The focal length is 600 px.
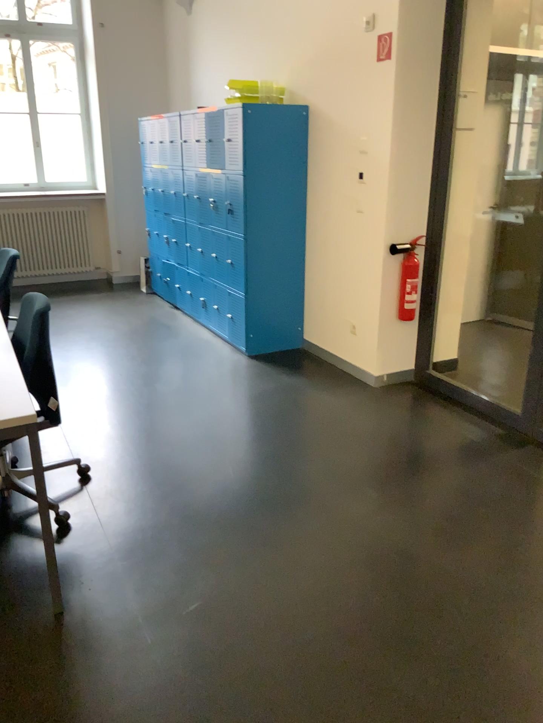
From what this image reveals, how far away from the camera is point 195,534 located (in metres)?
2.40

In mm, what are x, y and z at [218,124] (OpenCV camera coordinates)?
(-379, -1656, 4344)

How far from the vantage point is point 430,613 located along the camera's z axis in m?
2.00

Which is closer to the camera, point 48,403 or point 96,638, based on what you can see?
point 96,638

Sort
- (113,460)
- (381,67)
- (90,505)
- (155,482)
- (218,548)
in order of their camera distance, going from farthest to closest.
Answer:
(381,67), (113,460), (155,482), (90,505), (218,548)

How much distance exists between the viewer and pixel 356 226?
150 inches

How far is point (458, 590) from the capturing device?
6.88ft

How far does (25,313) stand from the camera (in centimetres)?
259

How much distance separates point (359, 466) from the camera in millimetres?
2918

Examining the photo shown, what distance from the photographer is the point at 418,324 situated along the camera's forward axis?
396 cm

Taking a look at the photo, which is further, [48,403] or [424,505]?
[424,505]

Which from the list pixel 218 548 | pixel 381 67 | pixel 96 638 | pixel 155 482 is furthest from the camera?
pixel 381 67

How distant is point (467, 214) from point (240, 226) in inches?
59.9

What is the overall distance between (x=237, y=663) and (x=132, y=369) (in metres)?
2.64

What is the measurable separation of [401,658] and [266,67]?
411 centimetres

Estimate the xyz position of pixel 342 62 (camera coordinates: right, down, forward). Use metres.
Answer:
(0.44, -1.77, 3.65)

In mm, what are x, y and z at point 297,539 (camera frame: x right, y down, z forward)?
(105, 733, 2371)

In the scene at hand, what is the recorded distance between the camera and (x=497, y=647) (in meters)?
1.86

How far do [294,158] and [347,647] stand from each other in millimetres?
3294

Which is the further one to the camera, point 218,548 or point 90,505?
point 90,505

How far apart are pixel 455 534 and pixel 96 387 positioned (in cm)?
241

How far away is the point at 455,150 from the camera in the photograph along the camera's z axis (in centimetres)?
373

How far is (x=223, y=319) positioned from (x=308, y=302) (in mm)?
682
